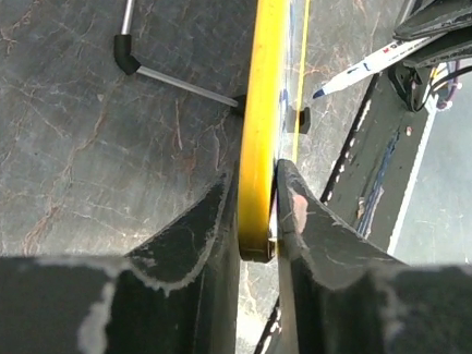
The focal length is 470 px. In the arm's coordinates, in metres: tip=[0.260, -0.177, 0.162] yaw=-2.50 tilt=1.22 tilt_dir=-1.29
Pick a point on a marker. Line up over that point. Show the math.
Marker: at (383, 58)
Where the gripper would land: (61, 185)
Gap right in the image ≈ 0.113 m
Gap up in the image ≈ 0.065 m
Image right, in the arm's axes = (cos(yaw), sin(yaw)) = (cos(-2.50), sin(-2.50)) = (-0.801, -0.598)
Image up, in the arm's axes = (-sin(yaw), cos(yaw)) = (0.598, -0.801)
Move = gap right × image right + gap up × image up = 0.113 × (-0.801, -0.598) + 0.065 × (0.598, -0.801) = (-0.052, -0.120) m
Goal = tip + move = (0.260, -0.177) + (-0.052, -0.120) = (0.208, -0.297) m
Distance to move = √((-0.052)² + (-0.120)²) = 0.131 m
Lined up to begin with (within 0.02 m)? 0.131 ≥ 0.02, so no
